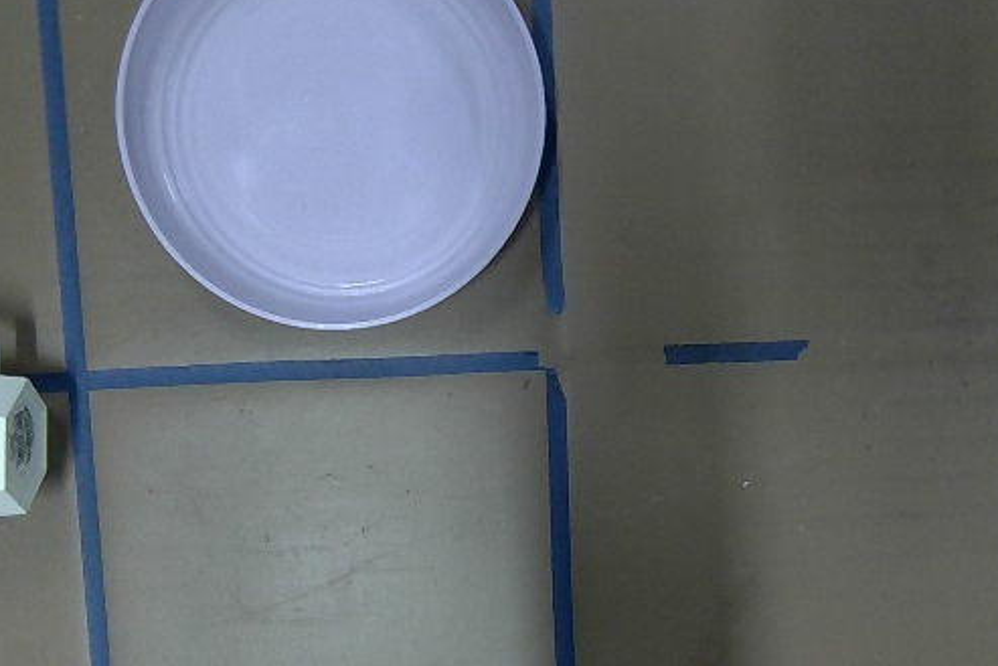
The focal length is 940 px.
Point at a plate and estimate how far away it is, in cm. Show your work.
Location: (328, 88)
Edges: (118, 118), (543, 118)
Span in pixels = 543 − 118 = 425 px
Actual span ≈ 20.0 cm
Depth = focal length × actual span / span in pixels = 940 × 20.0 / 425 = 44.2 cm
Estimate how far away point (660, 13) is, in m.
0.462
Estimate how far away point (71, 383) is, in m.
0.471
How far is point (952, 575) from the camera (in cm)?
49.5
